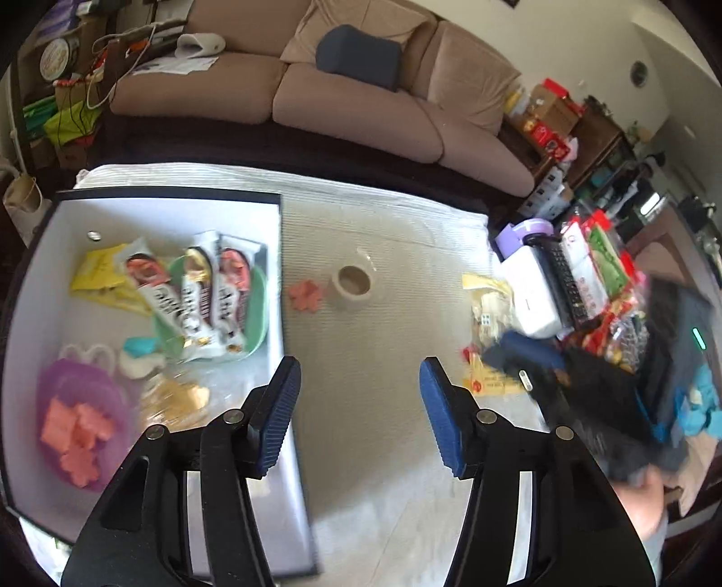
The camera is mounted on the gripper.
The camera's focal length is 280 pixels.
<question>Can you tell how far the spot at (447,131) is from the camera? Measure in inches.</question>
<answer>38.5 inches</answer>
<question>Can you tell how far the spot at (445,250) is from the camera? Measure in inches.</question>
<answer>19.9 inches</answer>
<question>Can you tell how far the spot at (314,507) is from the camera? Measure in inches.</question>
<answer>8.7 inches</answer>
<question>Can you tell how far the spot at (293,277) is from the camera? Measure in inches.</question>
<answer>14.1 inches</answer>
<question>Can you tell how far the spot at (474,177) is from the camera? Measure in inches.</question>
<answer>41.8 inches</answer>
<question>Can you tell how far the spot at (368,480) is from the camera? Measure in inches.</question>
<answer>10.2 inches</answer>
